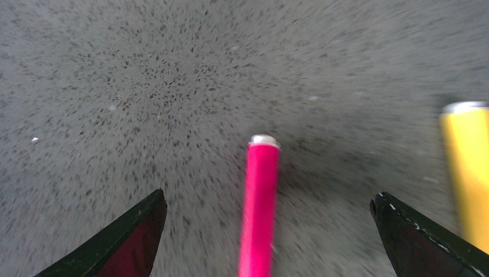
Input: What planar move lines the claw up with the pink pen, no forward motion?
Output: Left by 0.2 centimeters, down by 2.2 centimeters
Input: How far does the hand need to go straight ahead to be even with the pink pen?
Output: 1.9 centimeters
